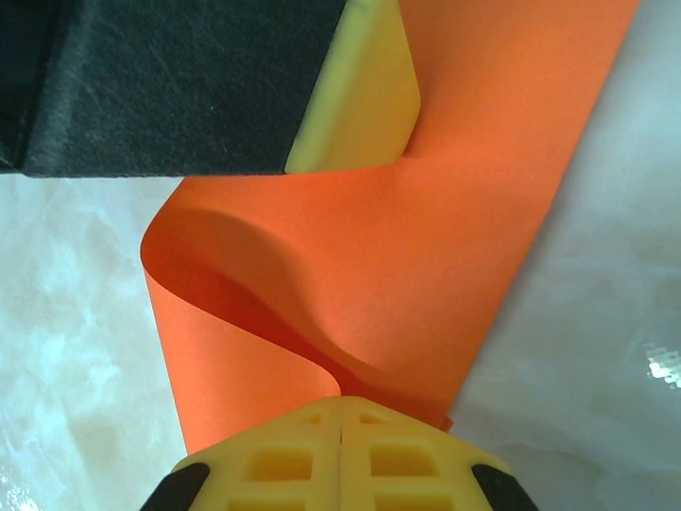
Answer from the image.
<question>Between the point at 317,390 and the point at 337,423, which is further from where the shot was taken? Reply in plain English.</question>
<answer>The point at 317,390 lies farther out.</answer>
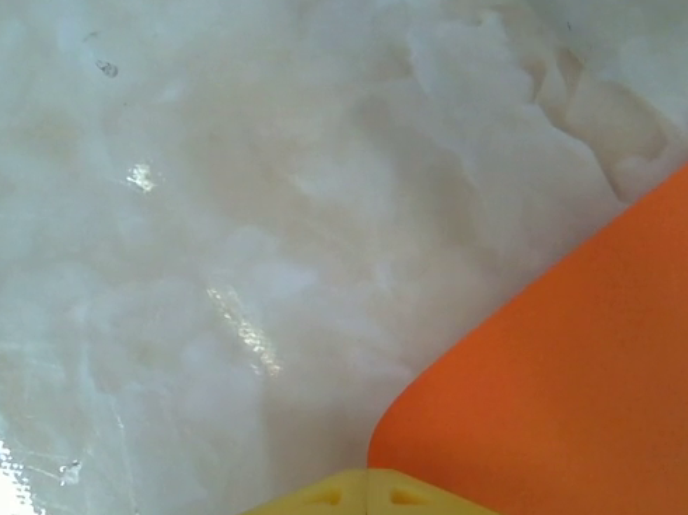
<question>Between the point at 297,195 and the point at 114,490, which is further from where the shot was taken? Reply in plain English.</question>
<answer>The point at 297,195 lies farther out.</answer>
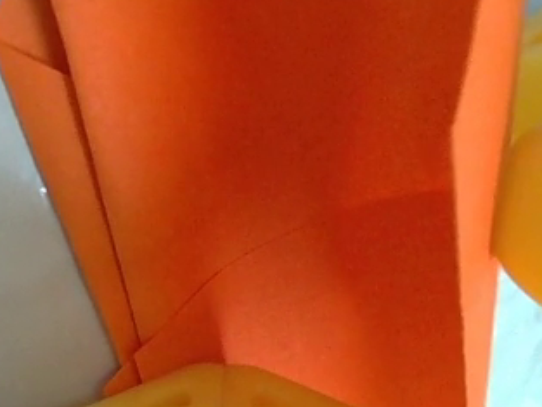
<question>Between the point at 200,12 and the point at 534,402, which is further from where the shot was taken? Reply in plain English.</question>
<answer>The point at 534,402 lies farther out.</answer>
